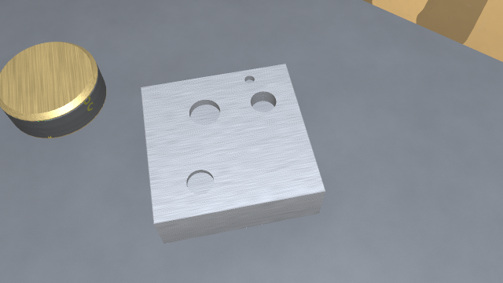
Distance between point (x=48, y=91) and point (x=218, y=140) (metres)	0.15
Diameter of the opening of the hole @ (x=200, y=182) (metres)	0.02
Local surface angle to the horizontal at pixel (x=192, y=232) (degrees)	90
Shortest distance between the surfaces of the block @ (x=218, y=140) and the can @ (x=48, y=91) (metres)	0.04
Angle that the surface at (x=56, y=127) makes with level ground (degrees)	90
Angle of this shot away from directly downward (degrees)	31
